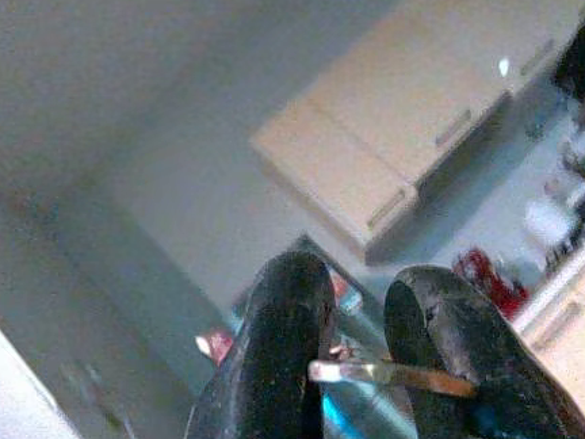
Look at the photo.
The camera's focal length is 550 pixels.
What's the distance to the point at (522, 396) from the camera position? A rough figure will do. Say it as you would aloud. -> six centimetres
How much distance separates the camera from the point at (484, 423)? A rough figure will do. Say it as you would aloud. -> six centimetres
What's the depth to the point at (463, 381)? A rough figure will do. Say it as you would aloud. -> six centimetres
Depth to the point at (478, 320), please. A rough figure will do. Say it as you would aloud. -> seven centimetres
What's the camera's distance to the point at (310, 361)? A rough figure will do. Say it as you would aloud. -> seven centimetres
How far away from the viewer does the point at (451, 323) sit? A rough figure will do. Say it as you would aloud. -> seven centimetres
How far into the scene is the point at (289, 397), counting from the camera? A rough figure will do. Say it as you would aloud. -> six centimetres
